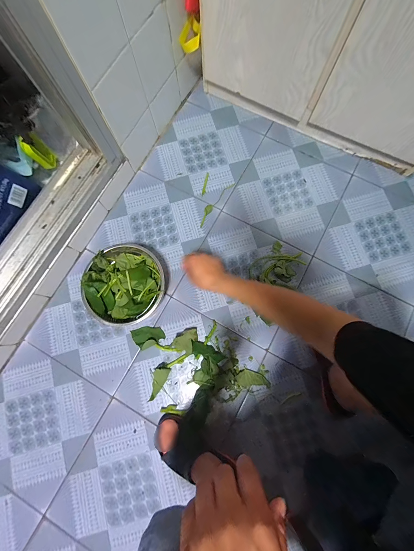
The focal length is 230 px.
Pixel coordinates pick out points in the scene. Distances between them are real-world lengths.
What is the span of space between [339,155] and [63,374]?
3.390 feet

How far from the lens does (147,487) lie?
1.844 ft

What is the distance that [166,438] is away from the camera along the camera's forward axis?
55.2 centimetres

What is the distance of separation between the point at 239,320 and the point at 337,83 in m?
0.649

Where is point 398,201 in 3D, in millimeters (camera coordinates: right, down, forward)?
(575, -223, 692)

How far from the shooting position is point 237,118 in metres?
0.763

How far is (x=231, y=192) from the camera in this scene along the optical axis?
28.04 inches

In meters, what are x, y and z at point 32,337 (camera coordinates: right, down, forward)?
(-0.482, 0.170, 0.637)

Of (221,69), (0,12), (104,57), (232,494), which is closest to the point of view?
(232,494)

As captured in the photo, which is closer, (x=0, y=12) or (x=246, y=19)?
(x=0, y=12)

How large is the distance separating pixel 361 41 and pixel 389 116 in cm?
20.7

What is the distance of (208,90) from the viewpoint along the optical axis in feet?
2.547

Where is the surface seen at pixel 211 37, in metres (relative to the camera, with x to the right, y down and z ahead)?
(0.011, -0.634, 0.614)

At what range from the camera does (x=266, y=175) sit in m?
0.720

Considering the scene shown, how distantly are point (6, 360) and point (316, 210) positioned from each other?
96.7 centimetres

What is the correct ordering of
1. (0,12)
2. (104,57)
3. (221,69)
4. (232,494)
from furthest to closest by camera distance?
(221,69) > (104,57) > (0,12) > (232,494)

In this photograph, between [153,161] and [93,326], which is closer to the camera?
[93,326]

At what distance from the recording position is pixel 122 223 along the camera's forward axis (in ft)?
2.297

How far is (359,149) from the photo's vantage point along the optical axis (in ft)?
2.286

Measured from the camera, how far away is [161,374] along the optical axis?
1.972 feet

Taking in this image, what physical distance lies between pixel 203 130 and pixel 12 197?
0.579m

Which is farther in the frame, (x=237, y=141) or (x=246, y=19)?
(x=237, y=141)

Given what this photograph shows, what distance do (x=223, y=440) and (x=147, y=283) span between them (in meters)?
0.436
